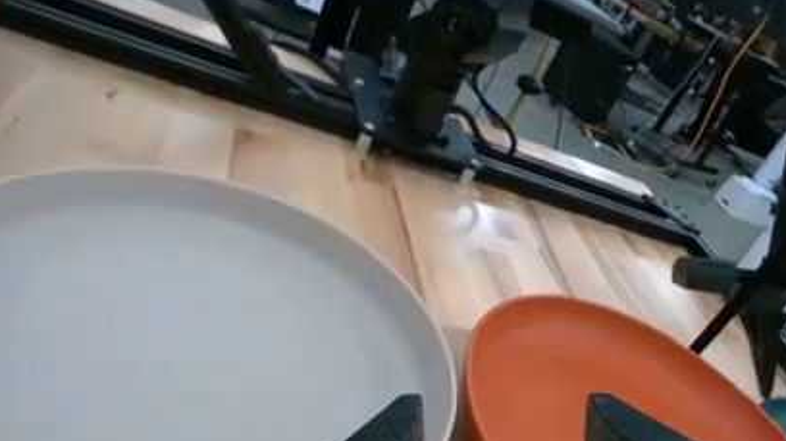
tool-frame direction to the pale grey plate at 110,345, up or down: down
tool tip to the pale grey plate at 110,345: 7.2 in
